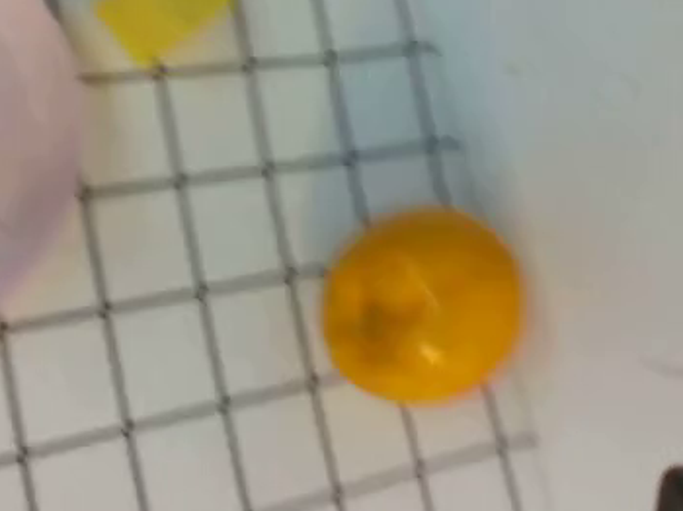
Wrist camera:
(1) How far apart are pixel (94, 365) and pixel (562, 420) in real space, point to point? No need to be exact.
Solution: 0.19 meters.
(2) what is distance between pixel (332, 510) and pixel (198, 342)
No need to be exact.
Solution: 0.09 meters.
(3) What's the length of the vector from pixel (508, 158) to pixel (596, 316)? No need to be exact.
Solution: 0.08 meters.
